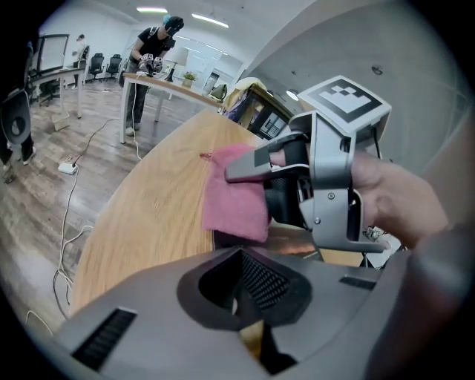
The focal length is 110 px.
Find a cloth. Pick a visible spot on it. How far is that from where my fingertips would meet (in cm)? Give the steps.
Where the fingertips would meet: at (245, 242), depth ≈ 11.0 cm
Cloth: at (236, 197), depth ≈ 13.8 cm
Forward = object depth - fingertip depth = 13.8 - 11.0 = 2.8 cm
Right of the fingertips ≈ -1.0 cm
Down from the fingertips ≈ -4.6 cm
Straight-line distance = √(forward² + right² + down²) = √(2.8² + (-1.0)² + (-4.6)²) = 5.5 cm
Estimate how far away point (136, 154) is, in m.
0.938
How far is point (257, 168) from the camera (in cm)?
12.3
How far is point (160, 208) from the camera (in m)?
0.098
